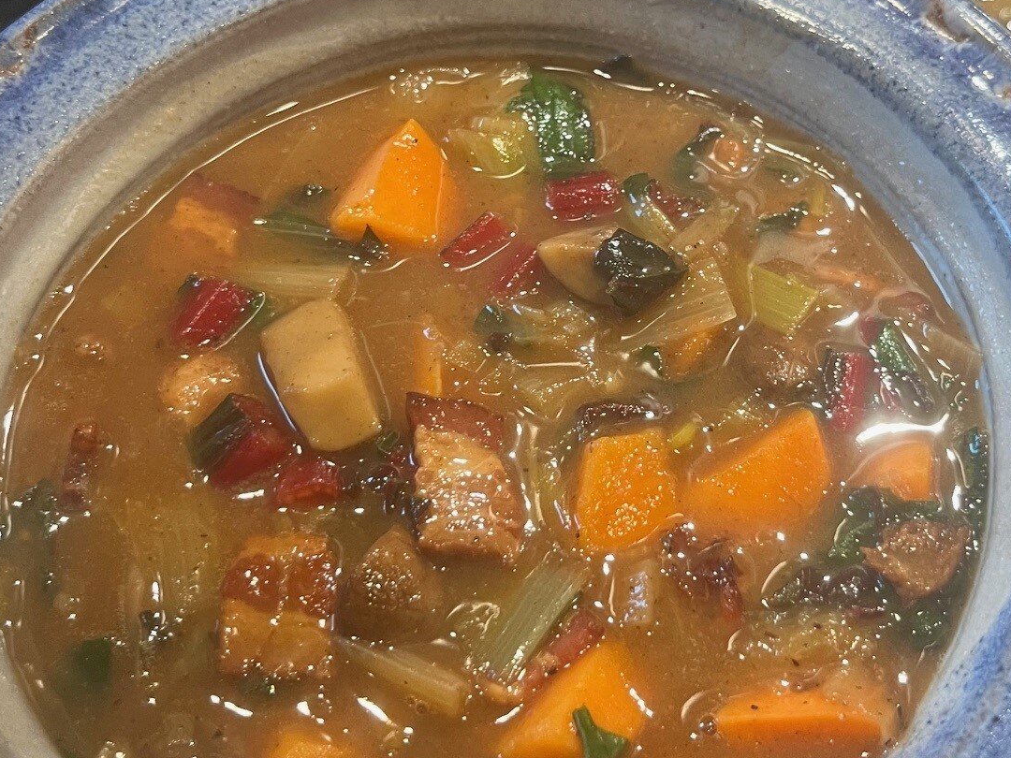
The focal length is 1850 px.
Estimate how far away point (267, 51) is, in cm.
34.0
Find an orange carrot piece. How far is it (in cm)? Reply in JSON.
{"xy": [797, 721], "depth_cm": 29.3}
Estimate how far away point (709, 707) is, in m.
0.300
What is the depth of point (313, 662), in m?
0.302
